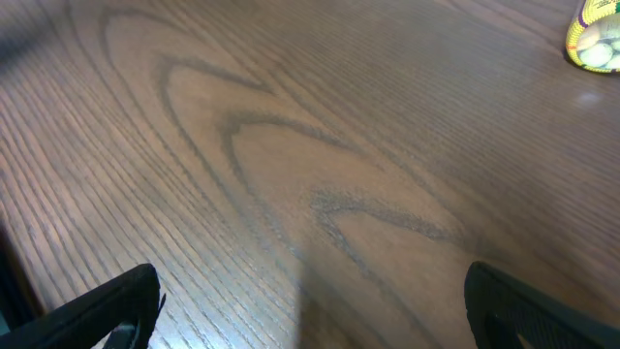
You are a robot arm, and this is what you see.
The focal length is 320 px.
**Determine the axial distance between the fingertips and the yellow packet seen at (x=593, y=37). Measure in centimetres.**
About 17.2 cm along the axis.

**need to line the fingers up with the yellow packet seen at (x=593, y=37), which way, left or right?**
The answer is right.

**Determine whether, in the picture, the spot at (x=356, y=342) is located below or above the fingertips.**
The spot at (x=356, y=342) appears below the fingertips in the picture.

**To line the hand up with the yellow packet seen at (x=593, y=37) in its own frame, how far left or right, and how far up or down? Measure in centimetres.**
It's 20.3 cm to the right and 6.7 cm up.

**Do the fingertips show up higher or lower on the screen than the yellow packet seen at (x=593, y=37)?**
In the photo, the fingertips appear lower than the yellow packet seen at (x=593, y=37).

